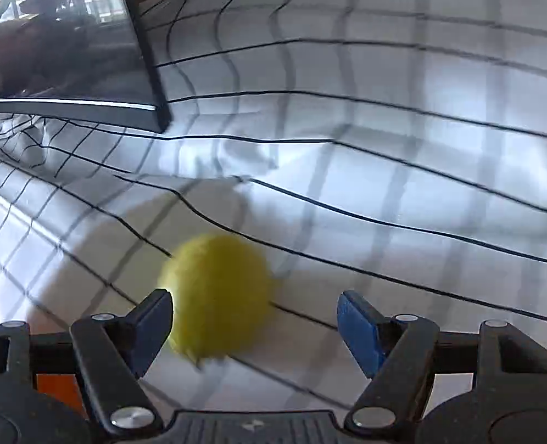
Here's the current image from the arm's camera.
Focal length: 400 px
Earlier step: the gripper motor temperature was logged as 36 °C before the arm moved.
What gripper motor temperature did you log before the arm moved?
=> 36 °C
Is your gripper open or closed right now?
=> It's open.
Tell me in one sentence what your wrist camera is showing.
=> A round yellow object rests on a white cloth with dark grid lines, with my gripper's two fingers in the foreground, a dark flat-edged object at the upper left and a bit of something orange at the lower left.
How far apart are pixel (385, 58) and the checked cloth at (469, 106) in real space, point to point in metres? Just the number.
=> 0.056
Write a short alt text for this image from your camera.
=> Open robot gripper facing a blurry yellow round object on a white cloth with dark grid lines.
